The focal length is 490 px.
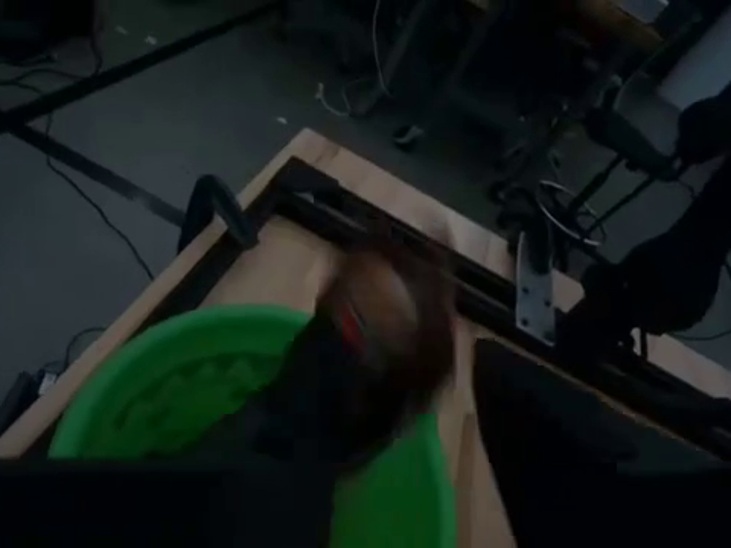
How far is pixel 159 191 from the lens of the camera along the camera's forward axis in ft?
5.457

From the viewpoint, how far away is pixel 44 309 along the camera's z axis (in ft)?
4.035

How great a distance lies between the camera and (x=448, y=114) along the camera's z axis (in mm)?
2754

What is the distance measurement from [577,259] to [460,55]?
3.678 feet

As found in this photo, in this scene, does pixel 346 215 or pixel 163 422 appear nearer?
pixel 163 422

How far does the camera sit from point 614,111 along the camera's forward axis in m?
2.364

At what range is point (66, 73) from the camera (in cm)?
187.7

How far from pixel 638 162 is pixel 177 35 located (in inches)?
88.60

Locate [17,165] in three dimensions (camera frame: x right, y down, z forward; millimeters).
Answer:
(-1059, -331, 1498)

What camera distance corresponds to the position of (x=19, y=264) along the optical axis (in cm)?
128.7

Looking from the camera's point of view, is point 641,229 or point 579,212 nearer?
point 579,212

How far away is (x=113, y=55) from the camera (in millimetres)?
2086

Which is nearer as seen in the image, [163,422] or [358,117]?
[163,422]

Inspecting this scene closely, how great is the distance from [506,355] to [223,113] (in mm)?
2239

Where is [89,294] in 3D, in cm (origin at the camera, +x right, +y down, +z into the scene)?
(-73.3, 5.5, 130.6)

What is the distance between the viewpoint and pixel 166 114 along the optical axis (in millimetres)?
1951

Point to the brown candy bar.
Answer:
(383,329)

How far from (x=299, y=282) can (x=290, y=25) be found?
297.0 cm
